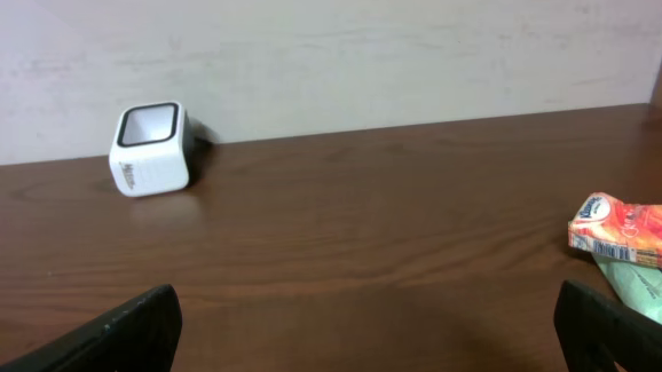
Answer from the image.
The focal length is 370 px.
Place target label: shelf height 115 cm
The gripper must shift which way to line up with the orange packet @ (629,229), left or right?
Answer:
Right.
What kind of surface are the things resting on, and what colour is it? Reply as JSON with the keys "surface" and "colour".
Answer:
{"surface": "wooden tabletop", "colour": "dark brown"}
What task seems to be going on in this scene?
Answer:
A gripper appears to be getting ready to pick up or move items on a table.
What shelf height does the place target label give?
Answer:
115 cm
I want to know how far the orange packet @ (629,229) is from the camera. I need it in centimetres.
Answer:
Approximately 28.1 cm.
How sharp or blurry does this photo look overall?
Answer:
The photo is slightly soft, but the main objects are still easy to make out.
